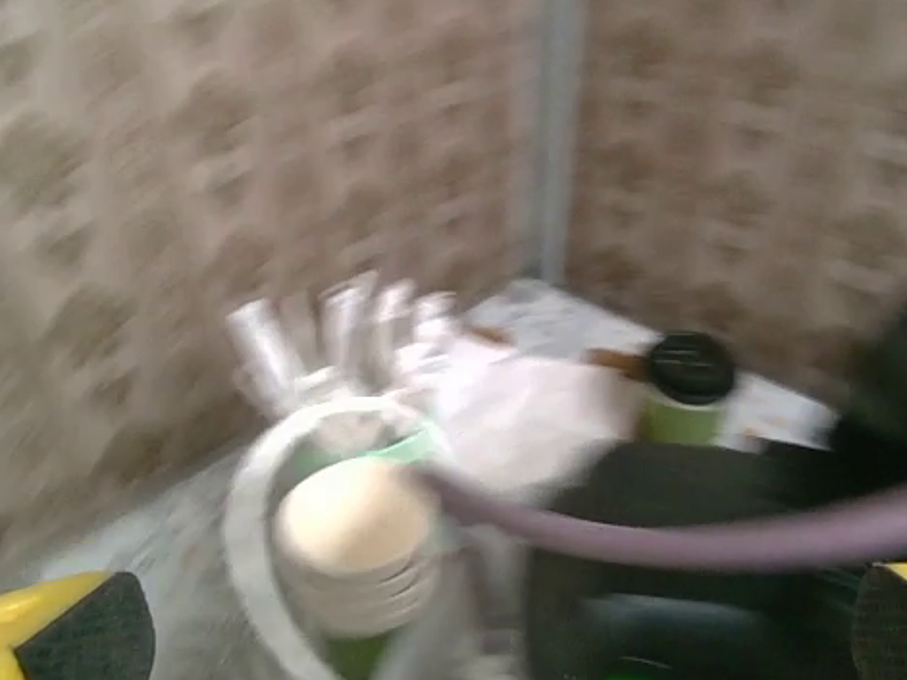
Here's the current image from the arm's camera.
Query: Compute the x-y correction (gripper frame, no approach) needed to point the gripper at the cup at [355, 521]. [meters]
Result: Go 0.081 meters left and 0.227 meters down.
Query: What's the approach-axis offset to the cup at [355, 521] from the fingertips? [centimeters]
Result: It's 28.3 centimeters.
